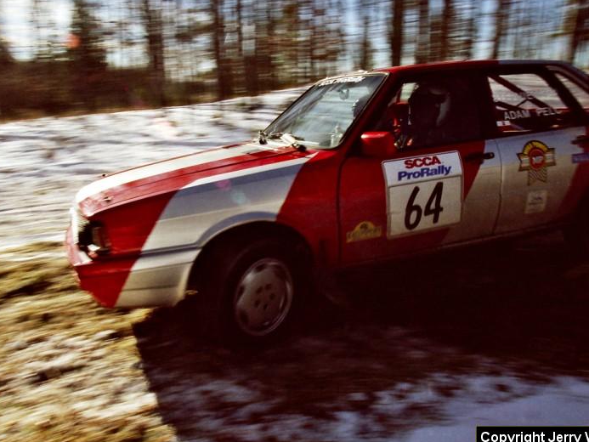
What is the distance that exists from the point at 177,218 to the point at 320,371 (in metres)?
1.17

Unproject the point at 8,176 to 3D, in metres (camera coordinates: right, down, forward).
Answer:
(-4.19, -0.65, 8.36)

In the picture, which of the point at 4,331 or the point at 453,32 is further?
the point at 453,32

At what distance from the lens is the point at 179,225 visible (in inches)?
126

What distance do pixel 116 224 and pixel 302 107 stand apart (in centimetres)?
197

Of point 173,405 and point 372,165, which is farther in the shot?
point 372,165

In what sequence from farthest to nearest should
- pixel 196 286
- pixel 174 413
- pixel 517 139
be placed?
pixel 517 139 > pixel 196 286 > pixel 174 413

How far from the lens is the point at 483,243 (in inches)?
167

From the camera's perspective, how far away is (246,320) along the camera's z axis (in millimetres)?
3444

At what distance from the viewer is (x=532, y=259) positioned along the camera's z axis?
5039 mm

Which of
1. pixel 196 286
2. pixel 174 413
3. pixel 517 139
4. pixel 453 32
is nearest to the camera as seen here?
pixel 174 413

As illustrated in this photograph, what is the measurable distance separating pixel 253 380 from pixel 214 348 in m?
0.45

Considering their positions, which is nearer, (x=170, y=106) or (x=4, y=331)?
(x=4, y=331)

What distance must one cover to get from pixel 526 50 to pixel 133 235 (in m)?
17.4

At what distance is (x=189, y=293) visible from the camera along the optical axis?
425 cm

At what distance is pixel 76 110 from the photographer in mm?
15503

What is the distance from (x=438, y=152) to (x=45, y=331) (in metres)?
2.85

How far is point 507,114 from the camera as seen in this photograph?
4.29 meters

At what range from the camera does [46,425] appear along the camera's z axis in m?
2.74

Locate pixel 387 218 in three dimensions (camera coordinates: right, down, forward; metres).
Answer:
(0.60, -0.01, 3.74)

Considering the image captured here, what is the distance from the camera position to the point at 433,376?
10.3ft

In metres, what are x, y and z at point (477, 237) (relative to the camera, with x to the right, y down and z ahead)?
(1.30, 0.12, 4.18)

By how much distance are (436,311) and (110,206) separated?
2.27 metres
